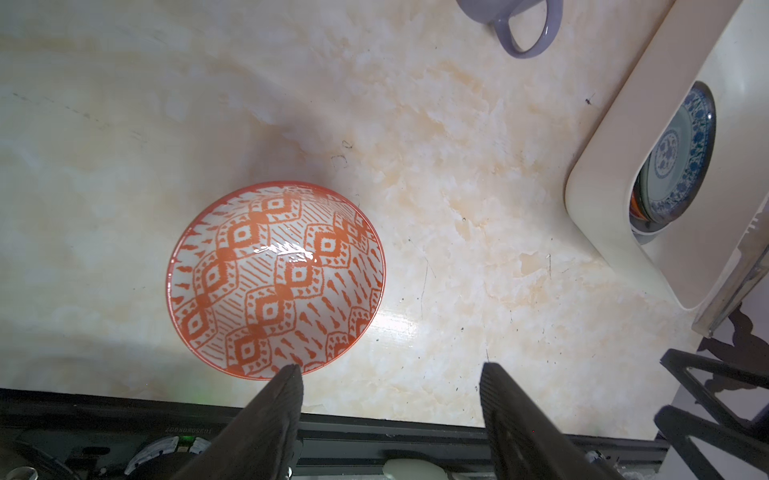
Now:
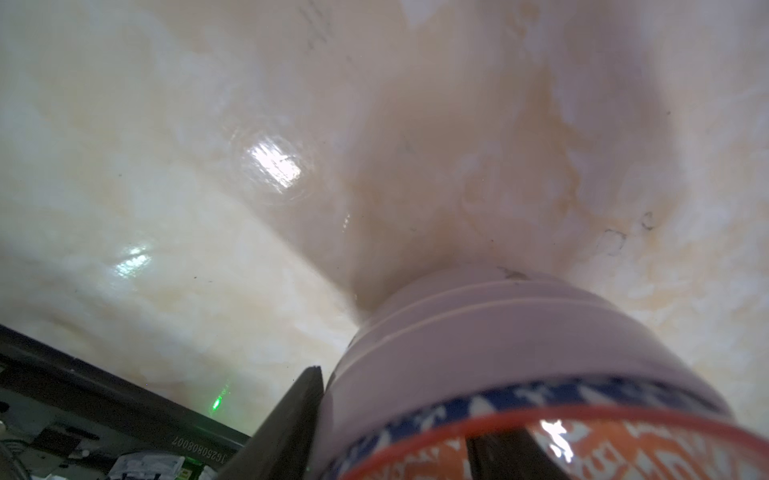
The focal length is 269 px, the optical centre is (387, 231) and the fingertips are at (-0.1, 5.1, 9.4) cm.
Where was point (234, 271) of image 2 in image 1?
[154, 274]
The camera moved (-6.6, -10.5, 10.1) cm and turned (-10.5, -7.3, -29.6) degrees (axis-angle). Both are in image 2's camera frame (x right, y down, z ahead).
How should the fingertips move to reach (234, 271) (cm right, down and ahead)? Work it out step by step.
Same point in image 1: (154, 274)
Lens distortion: small
Corrected for the turn = (154, 274) rotated by (10.5, 7.3, 29.6) degrees = (223, 121)
Parallax in y = 121 - 271 = -150 px
Pixels from centre = 121 - 231 = -110 px
Depth = (focal length × move down - pixels from centre × move ahead) / parallax = (269 × (-10.5) - (-110) × 10.1) / (-150) = (-2824.5 - (-1111)) / (-150) = -1713.5 / (-150) = 11.4 cm
Right of the camera = (x - centre x) × depth / focal length = (234 - 387) × 11.4 / 269 = -6.5 cm
Down from the camera = (y - centre y) × depth / focal length = (271 - 231) × 11.4 / 269 = 1.7 cm
Offset = (right, down, depth) - fingertips = (-6.5, 1.7, 11.4) - (-0.1, 5.1, 9.4) = (-6.4, -3.4, 2.0) cm
Would closing now pinch that exact spot? no
